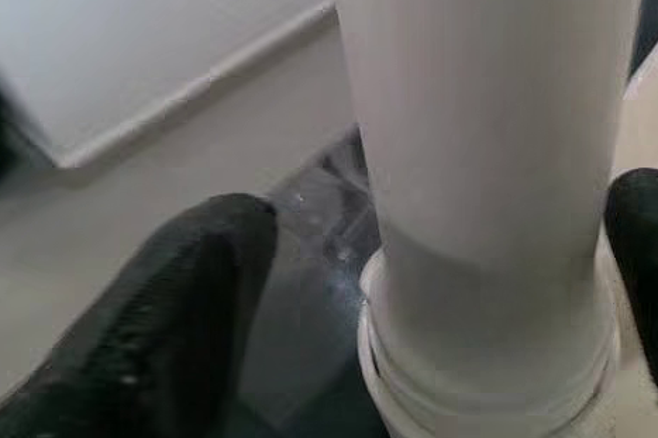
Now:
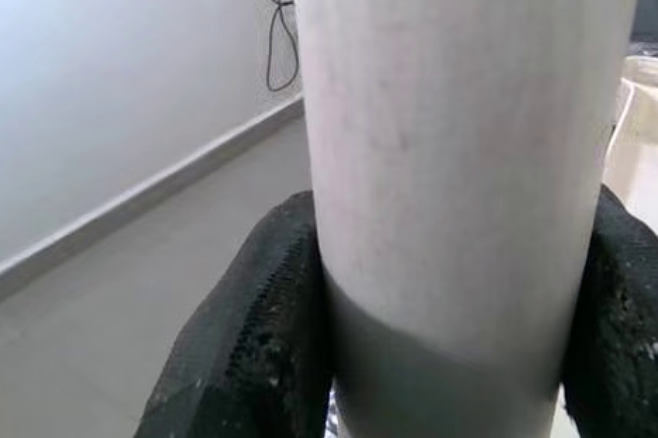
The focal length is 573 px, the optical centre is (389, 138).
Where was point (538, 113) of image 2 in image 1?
moved
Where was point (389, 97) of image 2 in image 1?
moved
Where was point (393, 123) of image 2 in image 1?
moved
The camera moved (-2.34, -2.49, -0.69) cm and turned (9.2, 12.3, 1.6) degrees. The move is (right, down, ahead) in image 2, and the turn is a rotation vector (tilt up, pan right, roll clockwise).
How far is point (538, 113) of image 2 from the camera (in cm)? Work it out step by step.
Match in image 1: it moved, so can't triangulate
Estimated depth ≈ 5.5 cm
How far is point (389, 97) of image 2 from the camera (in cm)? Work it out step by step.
Match in image 1: it moved, so can't triangulate
Estimated depth ≈ 5.5 cm
